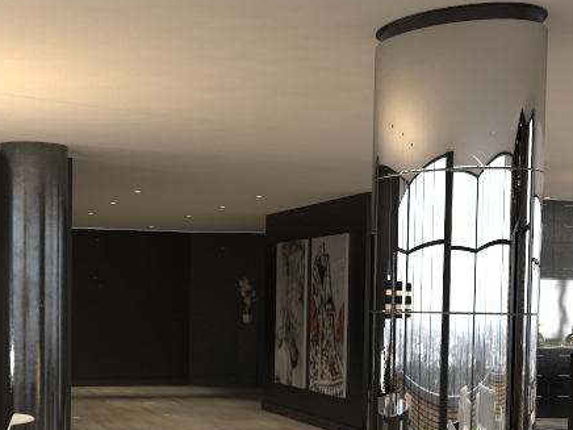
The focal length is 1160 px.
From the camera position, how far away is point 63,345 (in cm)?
919

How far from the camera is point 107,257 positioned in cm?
2012

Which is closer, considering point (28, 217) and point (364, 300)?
point (28, 217)

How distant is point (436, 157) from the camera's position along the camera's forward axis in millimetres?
4908

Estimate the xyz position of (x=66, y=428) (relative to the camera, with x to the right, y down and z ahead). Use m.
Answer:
(-1.91, 1.84, 9.87)

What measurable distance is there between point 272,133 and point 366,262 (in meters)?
4.49

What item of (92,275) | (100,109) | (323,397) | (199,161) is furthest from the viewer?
(92,275)

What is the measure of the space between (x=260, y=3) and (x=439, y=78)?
0.80 meters

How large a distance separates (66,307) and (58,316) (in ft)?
0.56

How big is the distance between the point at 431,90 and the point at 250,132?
3.65 meters

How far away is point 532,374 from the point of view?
4.83 meters

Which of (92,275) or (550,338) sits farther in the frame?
(92,275)

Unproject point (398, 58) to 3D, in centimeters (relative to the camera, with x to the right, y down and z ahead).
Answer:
(48, -66, 512)

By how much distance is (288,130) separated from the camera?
8.42 m

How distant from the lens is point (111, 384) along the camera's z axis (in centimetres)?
1996

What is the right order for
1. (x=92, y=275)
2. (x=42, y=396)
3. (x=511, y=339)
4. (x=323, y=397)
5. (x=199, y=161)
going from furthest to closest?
(x=92, y=275)
(x=323, y=397)
(x=199, y=161)
(x=42, y=396)
(x=511, y=339)

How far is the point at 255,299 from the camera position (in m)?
20.4

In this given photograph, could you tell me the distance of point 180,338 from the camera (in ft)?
67.1

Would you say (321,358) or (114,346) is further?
(114,346)

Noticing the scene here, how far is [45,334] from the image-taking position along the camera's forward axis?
903 centimetres

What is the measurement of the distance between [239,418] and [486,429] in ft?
33.9

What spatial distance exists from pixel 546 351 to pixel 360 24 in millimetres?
8904

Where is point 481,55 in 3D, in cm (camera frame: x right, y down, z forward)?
(79, -63, 485)
